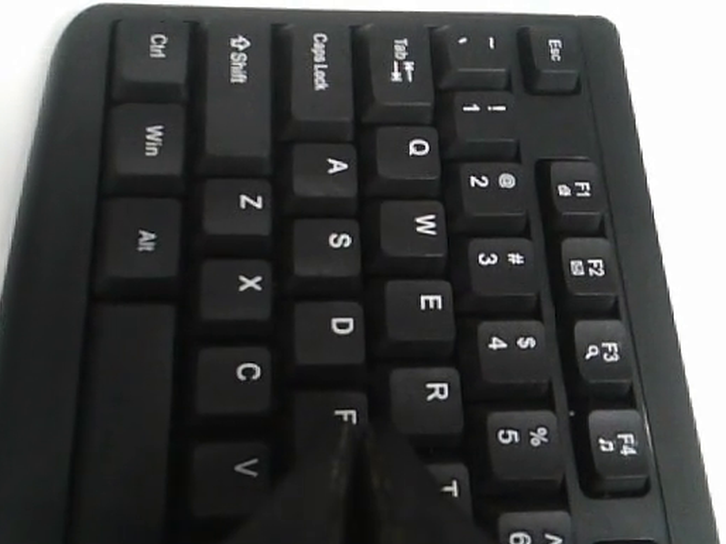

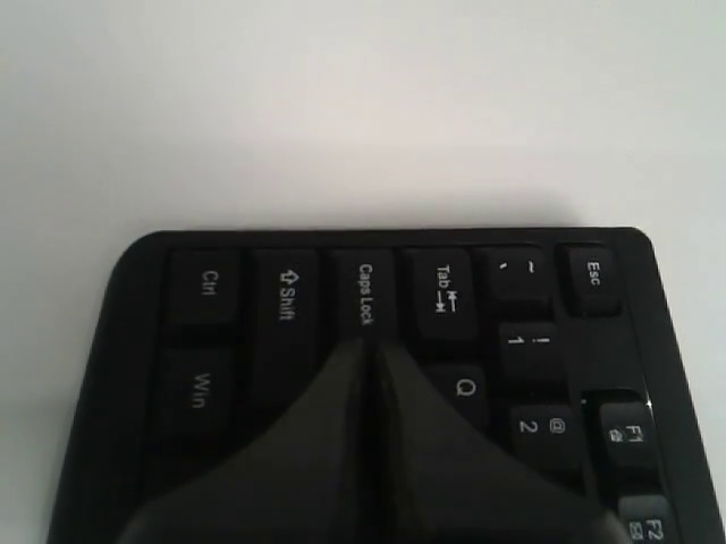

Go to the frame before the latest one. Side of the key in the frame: left.
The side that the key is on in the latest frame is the left.
